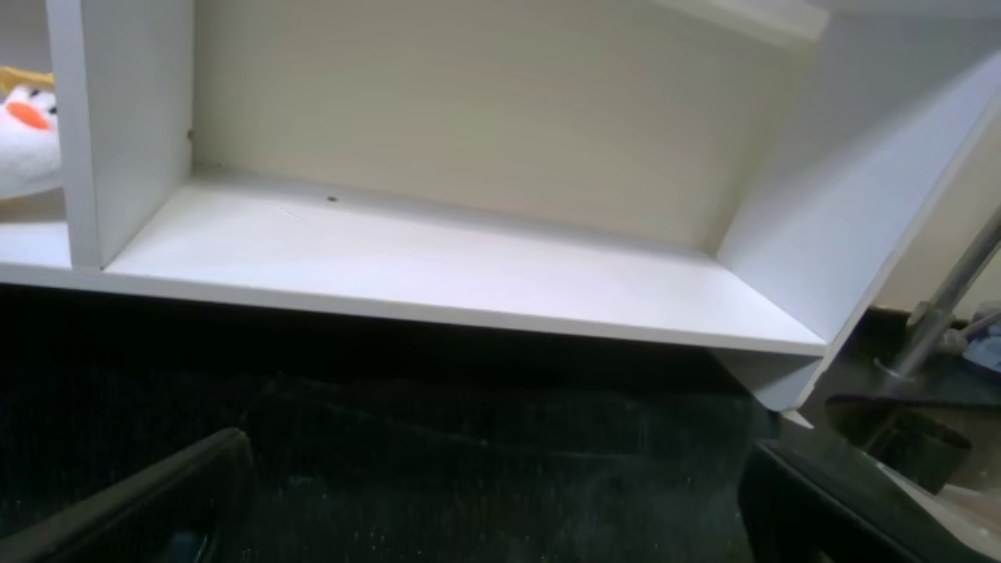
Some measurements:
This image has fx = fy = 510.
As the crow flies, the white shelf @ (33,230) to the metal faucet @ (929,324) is 80.9 centimetres.
